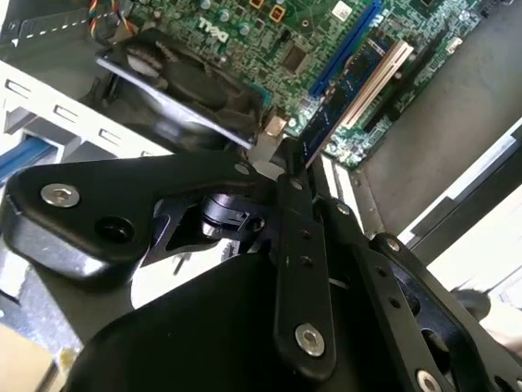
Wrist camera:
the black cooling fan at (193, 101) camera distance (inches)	8.3
